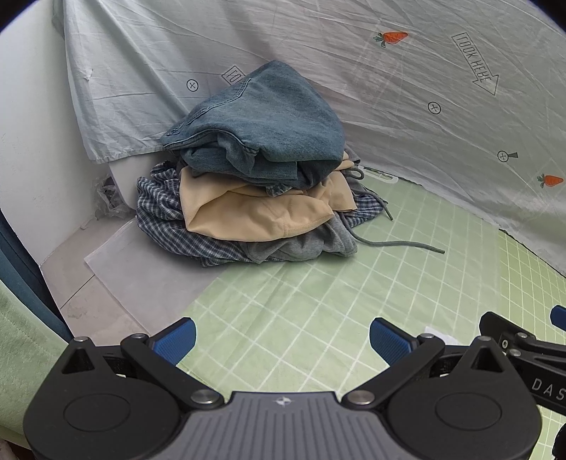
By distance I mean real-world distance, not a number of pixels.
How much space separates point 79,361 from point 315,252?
13.25 inches

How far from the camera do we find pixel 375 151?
1.859 feet

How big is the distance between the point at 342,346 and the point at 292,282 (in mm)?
115

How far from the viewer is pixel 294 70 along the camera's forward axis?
1.275ft

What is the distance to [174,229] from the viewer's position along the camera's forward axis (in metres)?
0.362

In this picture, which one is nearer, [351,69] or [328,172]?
[328,172]

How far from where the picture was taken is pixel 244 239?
0.351 metres

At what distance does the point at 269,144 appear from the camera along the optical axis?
283mm

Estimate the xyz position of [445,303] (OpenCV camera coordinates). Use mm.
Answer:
(249, 74, 344)

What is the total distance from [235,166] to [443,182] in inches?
19.80

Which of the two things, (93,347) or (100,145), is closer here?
(93,347)

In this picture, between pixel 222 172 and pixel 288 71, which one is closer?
pixel 222 172

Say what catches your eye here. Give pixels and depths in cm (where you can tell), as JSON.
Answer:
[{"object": "green grid mat", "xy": [318, 311], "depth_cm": 33.8}, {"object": "grey drawstring garment", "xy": [301, 244], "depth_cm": 37.6}, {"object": "blue checked shirt", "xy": [166, 219], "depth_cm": 37.8}, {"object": "white wall", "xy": [32, 142]}, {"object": "tan garment", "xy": [262, 212], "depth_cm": 35.3}, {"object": "white board", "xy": [142, 276], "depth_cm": 36.4}]

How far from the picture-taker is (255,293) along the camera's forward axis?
0.354 m

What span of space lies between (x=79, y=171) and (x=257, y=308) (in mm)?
439

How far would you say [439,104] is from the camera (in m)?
0.422

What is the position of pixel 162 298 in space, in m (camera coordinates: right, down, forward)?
(-0.172, 0.061, 0.342)

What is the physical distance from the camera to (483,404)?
44 mm
